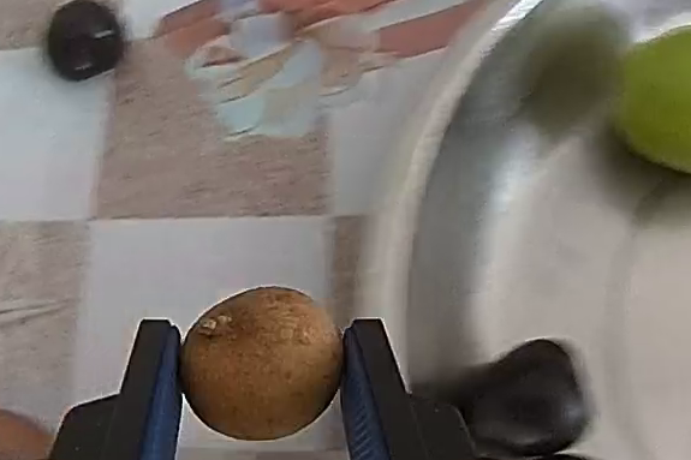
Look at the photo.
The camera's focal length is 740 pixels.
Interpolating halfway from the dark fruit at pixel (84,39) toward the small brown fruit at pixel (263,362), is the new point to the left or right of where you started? right
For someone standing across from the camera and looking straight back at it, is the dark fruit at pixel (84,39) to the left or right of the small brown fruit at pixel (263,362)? right
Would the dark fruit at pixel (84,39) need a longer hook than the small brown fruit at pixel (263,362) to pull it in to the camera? yes
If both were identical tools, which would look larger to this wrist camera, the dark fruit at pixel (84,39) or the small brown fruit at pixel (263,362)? the small brown fruit
